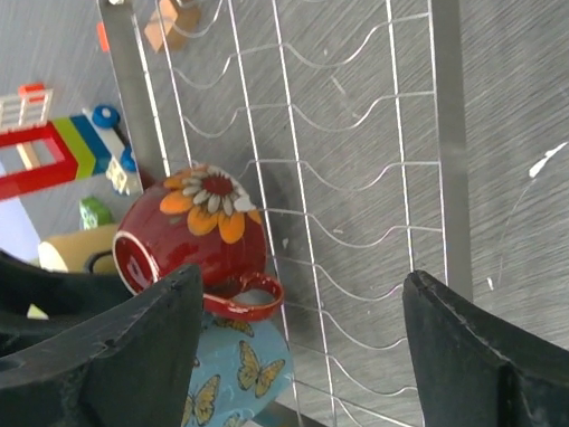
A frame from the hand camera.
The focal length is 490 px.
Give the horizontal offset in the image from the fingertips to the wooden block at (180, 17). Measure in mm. 106 millimeters to the left.
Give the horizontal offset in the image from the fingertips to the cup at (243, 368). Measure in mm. 48 millimeters to the left.
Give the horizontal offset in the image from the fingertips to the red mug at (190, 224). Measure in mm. 82 millimeters to the left.
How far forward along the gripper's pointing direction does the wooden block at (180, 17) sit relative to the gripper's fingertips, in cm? 30.2 centimeters.
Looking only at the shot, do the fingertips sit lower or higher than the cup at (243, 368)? Higher.
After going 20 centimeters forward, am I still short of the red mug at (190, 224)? No.
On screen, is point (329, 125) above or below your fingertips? Above.
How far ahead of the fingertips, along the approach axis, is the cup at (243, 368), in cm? 6.1 centimeters.
